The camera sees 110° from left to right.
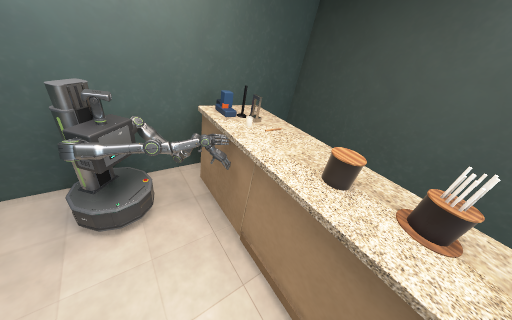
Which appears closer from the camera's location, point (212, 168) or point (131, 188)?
point (131, 188)

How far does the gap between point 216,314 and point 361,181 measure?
1251 millimetres

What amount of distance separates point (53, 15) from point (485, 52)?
121.51 inches

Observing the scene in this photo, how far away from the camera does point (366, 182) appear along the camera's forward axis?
3.715ft

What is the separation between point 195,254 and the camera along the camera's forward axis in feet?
4.79

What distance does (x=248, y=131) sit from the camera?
1.47 meters

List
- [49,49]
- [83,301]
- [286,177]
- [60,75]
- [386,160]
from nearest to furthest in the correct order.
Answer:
[286,177] < [83,301] < [49,49] < [60,75] < [386,160]

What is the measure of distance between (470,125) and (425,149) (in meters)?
0.34

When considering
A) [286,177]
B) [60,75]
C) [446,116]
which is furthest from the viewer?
[446,116]

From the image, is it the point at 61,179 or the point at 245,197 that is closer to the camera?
the point at 245,197

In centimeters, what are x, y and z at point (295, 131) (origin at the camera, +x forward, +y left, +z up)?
(166.7, -36.2, 26.1)

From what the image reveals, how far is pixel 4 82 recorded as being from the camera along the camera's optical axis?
1231mm

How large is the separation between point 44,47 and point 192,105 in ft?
3.61

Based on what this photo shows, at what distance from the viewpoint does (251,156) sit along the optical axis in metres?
1.19

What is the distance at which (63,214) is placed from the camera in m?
1.54

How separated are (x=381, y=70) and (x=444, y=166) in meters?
1.11

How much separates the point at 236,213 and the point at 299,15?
244.1 centimetres

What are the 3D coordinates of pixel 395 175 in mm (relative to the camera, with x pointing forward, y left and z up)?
(1987, -1523, -169)

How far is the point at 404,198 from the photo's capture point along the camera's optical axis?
105.8 cm

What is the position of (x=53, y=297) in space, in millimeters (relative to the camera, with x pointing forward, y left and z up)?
(1095, 1219, -827)

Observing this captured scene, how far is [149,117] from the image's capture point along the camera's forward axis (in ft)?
6.10

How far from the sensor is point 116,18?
1374 mm

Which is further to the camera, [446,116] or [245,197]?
[446,116]
